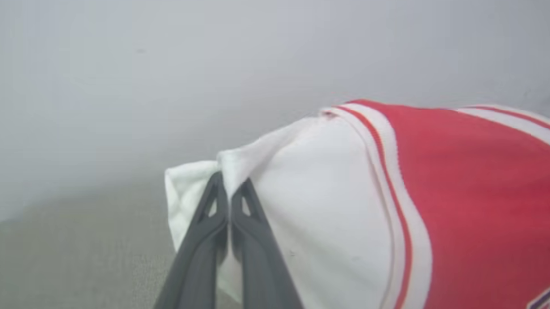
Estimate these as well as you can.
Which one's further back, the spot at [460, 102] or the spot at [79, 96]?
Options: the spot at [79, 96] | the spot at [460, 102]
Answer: the spot at [460, 102]
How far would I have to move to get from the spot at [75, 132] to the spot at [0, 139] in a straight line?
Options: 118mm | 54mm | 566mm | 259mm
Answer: 118mm
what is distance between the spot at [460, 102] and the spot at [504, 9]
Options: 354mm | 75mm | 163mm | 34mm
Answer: 163mm
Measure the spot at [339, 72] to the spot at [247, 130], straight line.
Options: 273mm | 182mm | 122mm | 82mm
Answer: 182mm
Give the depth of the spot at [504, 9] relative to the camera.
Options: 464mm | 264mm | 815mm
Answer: 464mm
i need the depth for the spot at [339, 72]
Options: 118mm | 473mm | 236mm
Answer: 473mm
